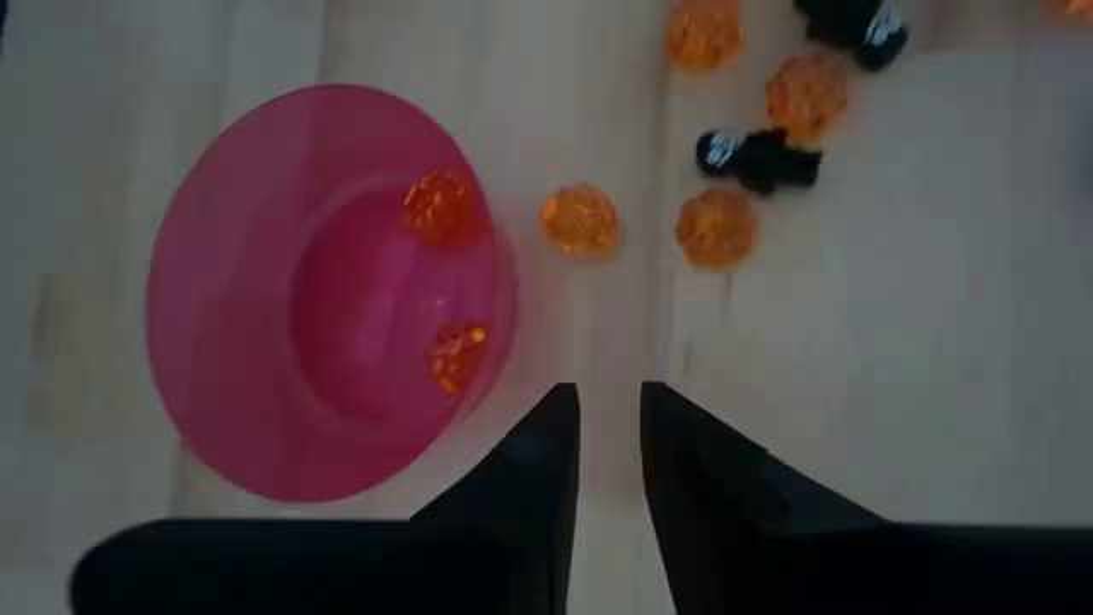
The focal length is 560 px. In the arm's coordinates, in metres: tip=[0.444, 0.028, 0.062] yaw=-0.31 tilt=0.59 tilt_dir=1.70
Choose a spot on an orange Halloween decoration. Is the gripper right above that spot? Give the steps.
Orange Halloween decoration: at (719, 221)
Spot straight below the gripper: (645, 406)
Error right in the picture ≈ 0.023 m
Error up in the picture ≈ 0.055 m
Picture right, in the arm's axes = (cos(yaw), sin(yaw)) = (cos(-0.31), sin(-0.31)) = (0.952, -0.305)
Picture up, in the arm's axes = (-sin(yaw), cos(yaw)) = (0.305, 0.952)
Move = error right × picture right + error up × picture up = 0.023 × (0.952, -0.305) + 0.055 × (0.305, 0.952) = (0.039, 0.045) m
New position = tip + move = (0.444, 0.028) + (0.039, 0.045) = (0.483, 0.073) m
Distance to move = √(0.039² + 0.045²) = 0.060 m
Lined up (within 0.02 m)? 0.060 ≥ 0.02, so no
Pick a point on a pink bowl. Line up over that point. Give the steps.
Pink bowl: at (304, 298)
Spot straight below the gripper: (645, 406)
Error right in the picture ≈ -0.123 m
Error up in the picture ≈ 0.039 m
Picture right, in the arm's axes = (cos(yaw), sin(yaw)) = (cos(-0.31), sin(-0.31)) = (0.952, -0.305)
Picture up, in the arm's axes = (-sin(yaw), cos(yaw)) = (0.305, 0.952)
Move = error right × picture right + error up × picture up = -0.123 × (0.952, -0.305) + 0.039 × (0.305, 0.952) = (-0.105, 0.075) m
New position = tip + move = (0.444, 0.028) + (-0.105, 0.075) = (0.339, 0.103) m
Distance to move = √((-0.105)² + 0.075²) = 0.129 m
Lined up before moving (within 0.02 m)? 0.129 ≥ 0.02, so no
